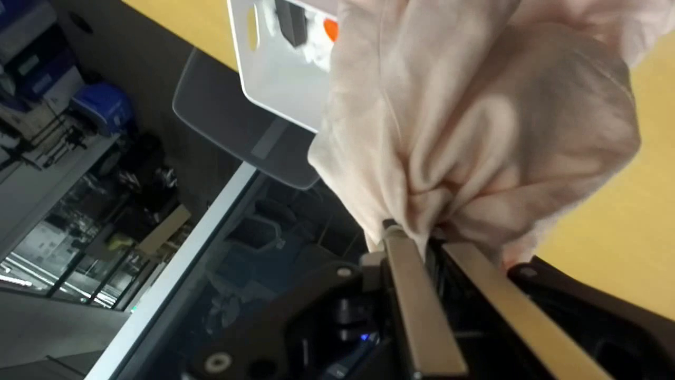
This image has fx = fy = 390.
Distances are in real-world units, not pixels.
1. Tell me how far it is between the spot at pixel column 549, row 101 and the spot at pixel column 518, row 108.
0.6 in
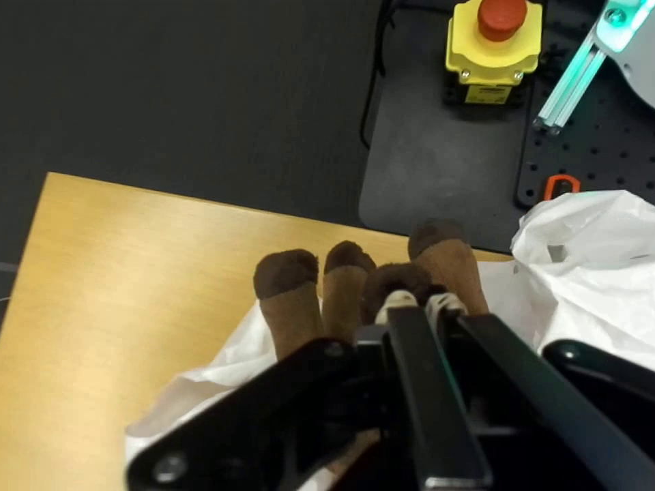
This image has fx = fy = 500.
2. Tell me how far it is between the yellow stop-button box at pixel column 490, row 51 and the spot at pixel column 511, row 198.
5.6 in
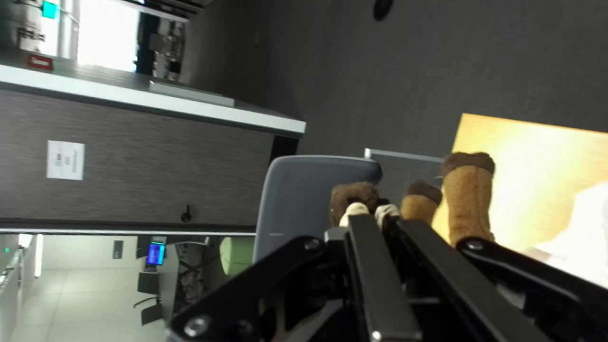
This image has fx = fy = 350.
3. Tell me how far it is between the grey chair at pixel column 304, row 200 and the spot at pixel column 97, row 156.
72.7 in
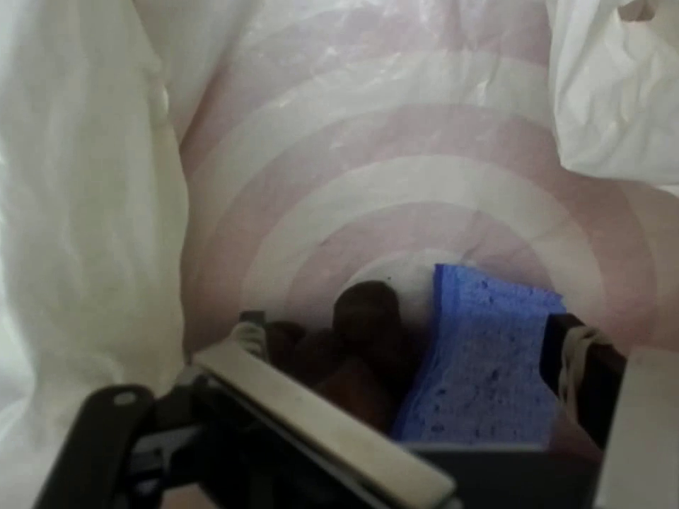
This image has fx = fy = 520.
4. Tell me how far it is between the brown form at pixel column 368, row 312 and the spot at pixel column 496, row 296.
2.3 in
